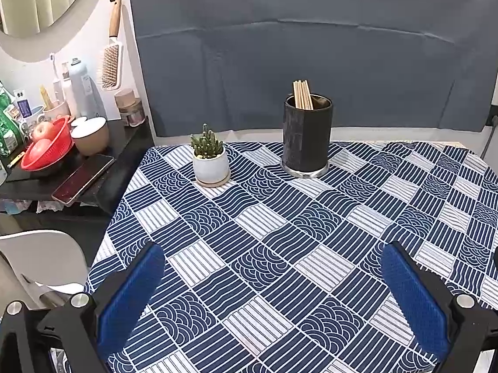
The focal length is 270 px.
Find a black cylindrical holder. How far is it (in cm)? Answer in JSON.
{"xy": [307, 129], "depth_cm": 54.9}
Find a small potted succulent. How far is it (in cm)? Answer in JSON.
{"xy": [210, 161], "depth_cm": 54.2}
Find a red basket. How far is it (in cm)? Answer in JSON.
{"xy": [59, 147], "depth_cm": 49.3}
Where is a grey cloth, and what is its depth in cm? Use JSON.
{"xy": [392, 24], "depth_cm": 60.1}
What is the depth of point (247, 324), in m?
0.33
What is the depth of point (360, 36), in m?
0.62
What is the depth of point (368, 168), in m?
0.64
